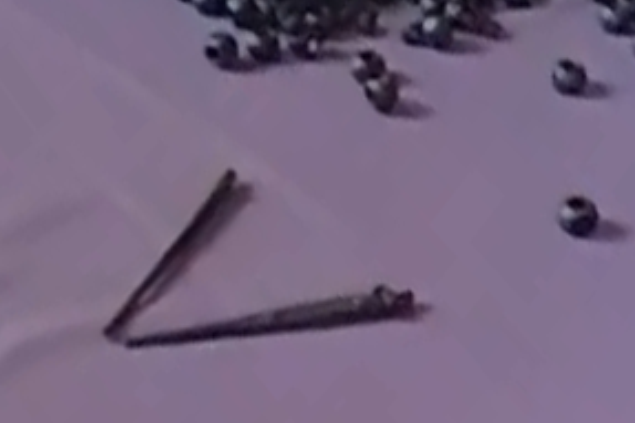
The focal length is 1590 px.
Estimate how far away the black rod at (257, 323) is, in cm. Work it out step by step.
Opposite edges: (121, 344), (416, 297)
Actual size ≈ 10.8 cm
Size in pixels = √((416 - 121)² + (344 - 297)²) = 299 px
Distance = focal length × actual size / size in pixels = 1590 × 10.8 / 299 = 57.4 cm
